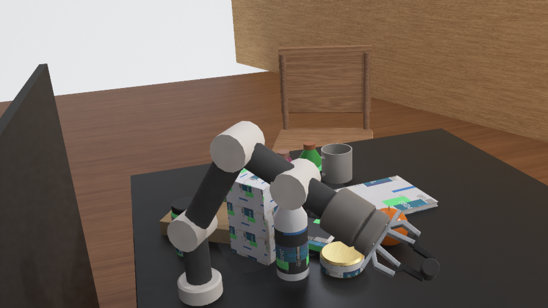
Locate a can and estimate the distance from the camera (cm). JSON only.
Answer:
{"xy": [340, 260], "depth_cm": 99.1}

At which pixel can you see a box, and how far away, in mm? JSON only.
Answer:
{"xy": [252, 218], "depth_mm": 1031}

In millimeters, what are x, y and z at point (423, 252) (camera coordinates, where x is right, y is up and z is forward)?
(215, -141, 761)

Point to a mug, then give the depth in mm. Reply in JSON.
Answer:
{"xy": [336, 163], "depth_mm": 1366}

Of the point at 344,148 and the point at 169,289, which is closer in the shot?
the point at 169,289

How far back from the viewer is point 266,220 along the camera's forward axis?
1.01 metres

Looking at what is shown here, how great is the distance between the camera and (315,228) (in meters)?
1.13

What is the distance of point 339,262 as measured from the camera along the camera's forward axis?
3.235ft

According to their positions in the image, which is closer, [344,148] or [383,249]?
[383,249]

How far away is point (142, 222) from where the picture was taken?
1.25m

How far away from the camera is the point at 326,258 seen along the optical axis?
100.2 cm

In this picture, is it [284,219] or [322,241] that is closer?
[284,219]

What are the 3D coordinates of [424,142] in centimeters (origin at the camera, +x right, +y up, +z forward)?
(46.5, 3.5, 163.0)

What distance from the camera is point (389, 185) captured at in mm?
1332

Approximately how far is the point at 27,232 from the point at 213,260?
0.36 metres

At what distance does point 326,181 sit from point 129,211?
1720mm

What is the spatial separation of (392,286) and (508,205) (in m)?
0.44

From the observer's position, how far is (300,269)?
0.99m

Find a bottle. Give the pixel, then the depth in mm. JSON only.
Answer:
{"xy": [291, 244], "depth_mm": 968}

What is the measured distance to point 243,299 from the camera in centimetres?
95.4

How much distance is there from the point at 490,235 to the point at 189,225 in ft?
2.10
